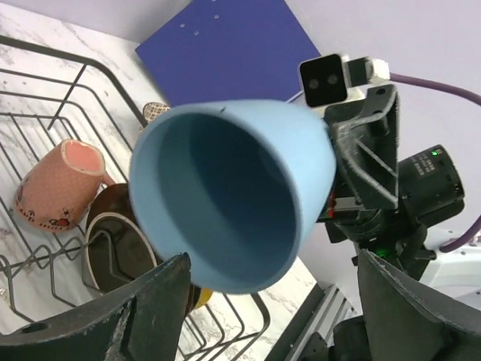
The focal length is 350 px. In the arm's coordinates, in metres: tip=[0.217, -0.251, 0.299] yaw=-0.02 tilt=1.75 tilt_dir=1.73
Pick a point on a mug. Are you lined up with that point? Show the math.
Mug: pixel (59, 185)
Spot straight below the gripper: (271, 262)
Offset right in the image ≈ -0.101 m
Offset up in the image ≈ 0.183 m
Image right, in the arm's axes = (cos(yaw), sin(yaw)) = (cos(-0.02), sin(-0.02)) = (1.000, -0.020)
Image up, in the arm's axes = (-sin(yaw), cos(yaw)) = (0.020, 1.000)
Move = offset right · image right + offset up · image up = -0.101 · (1.000, -0.020) + 0.183 · (0.020, 1.000) = (-0.097, 0.185) m
Goal = tip + move = (0.217, -0.251) + (-0.097, 0.185) = (0.120, -0.066) m
Distance to move = √((-0.097)² + 0.185²) = 0.209 m
Lined up (within 0.02 m)? 0.209 ≥ 0.02, so no
